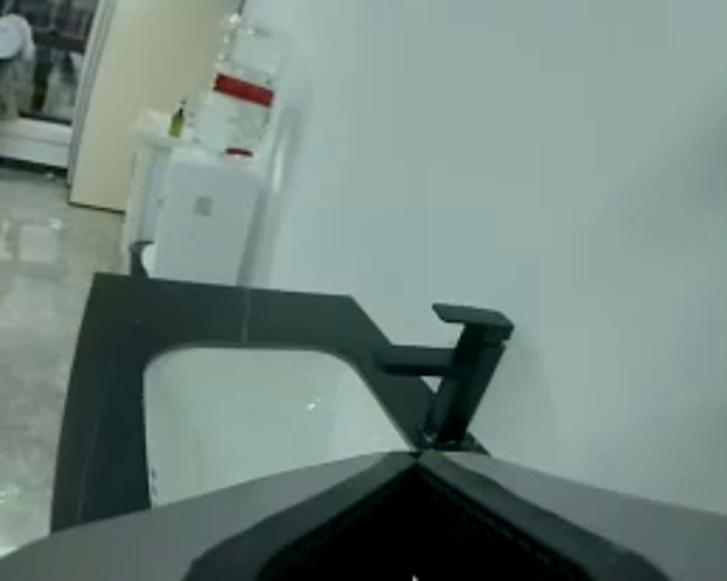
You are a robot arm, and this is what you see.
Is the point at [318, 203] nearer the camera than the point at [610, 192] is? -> No.
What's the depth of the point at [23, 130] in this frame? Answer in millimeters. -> 2678 millimetres.
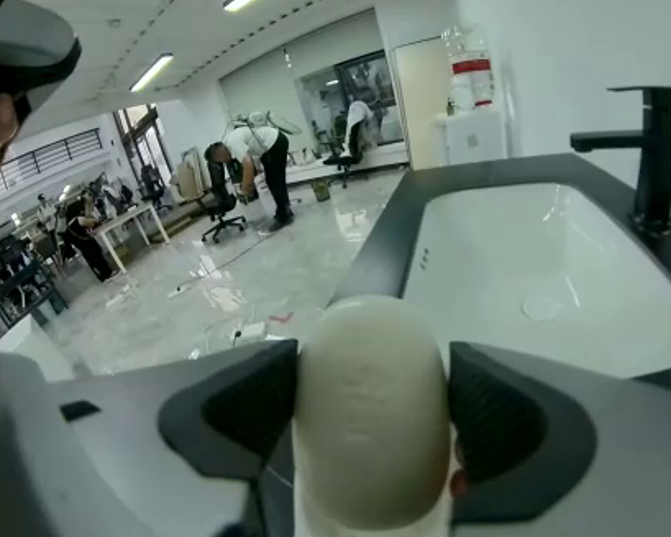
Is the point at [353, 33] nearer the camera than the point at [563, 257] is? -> No.
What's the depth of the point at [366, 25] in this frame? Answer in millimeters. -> 2453 millimetres.
